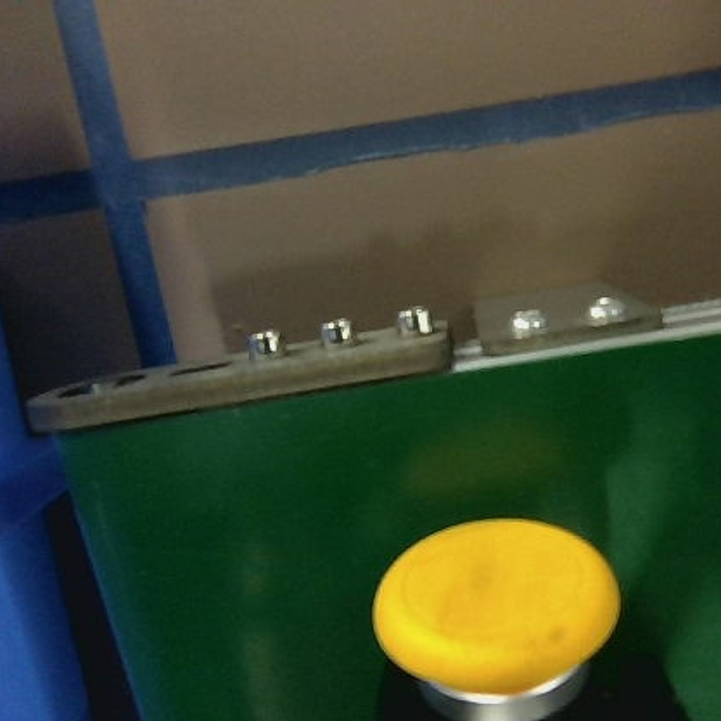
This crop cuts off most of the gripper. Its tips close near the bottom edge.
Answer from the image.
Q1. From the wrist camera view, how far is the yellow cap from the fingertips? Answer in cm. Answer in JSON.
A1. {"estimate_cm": 3.5}

